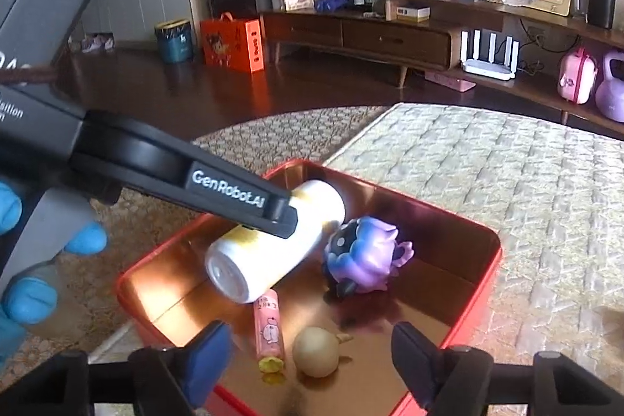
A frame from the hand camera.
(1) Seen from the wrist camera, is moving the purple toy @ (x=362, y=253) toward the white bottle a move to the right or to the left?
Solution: left
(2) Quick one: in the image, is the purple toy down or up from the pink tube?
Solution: up
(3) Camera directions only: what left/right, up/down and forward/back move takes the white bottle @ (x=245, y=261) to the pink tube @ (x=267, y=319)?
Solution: right by 11 mm, then down by 37 mm, then forward by 14 mm
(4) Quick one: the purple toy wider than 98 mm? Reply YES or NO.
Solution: NO
